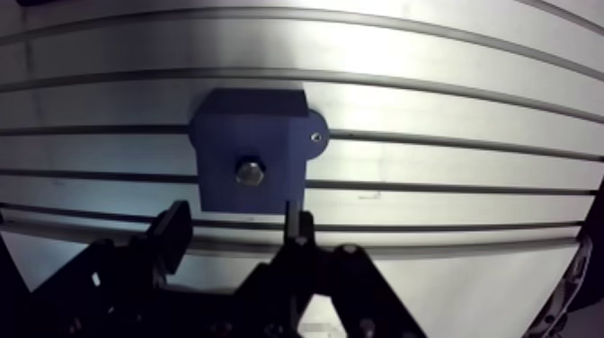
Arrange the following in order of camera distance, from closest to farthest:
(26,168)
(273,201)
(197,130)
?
(197,130)
(273,201)
(26,168)

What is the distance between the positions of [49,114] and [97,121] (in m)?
0.060

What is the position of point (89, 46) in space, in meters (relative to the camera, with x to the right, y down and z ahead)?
(-0.183, -0.116, 0.245)

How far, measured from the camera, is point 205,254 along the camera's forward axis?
343 millimetres

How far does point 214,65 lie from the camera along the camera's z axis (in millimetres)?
262

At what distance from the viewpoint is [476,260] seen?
1.177 ft

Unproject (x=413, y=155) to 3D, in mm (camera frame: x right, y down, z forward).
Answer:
(106, -21, 305)

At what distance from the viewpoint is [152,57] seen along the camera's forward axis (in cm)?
25.5

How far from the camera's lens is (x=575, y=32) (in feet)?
0.788

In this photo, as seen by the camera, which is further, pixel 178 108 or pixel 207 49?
pixel 178 108

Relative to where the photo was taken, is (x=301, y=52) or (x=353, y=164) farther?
(x=353, y=164)

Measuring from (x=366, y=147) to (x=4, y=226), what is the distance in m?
0.456

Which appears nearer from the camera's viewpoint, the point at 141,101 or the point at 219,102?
the point at 219,102

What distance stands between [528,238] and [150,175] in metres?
0.447

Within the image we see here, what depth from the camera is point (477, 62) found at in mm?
262

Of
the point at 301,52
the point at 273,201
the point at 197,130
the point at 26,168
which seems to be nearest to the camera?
the point at 197,130

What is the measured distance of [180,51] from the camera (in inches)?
10.02

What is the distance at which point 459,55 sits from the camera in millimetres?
260

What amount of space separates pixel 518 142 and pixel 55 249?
21.12 inches

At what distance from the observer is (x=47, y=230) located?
0.333m

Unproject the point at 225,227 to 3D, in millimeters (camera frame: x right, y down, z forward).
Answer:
(-74, 50, 341)

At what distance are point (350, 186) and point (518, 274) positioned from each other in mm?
276

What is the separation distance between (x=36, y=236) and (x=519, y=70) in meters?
0.560
